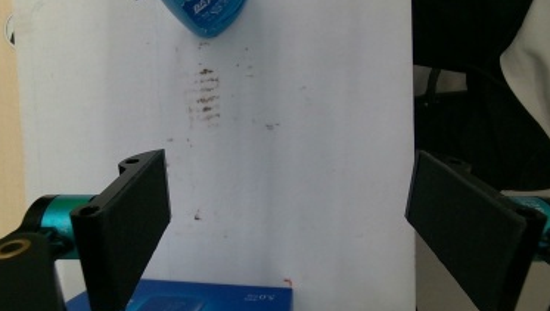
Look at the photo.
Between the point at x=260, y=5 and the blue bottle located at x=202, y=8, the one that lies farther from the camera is the point at x=260, y=5.
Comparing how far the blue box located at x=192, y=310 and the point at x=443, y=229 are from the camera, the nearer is the point at x=443, y=229.
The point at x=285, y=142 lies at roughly 380 mm from the camera.
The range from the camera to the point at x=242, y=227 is 388 mm.
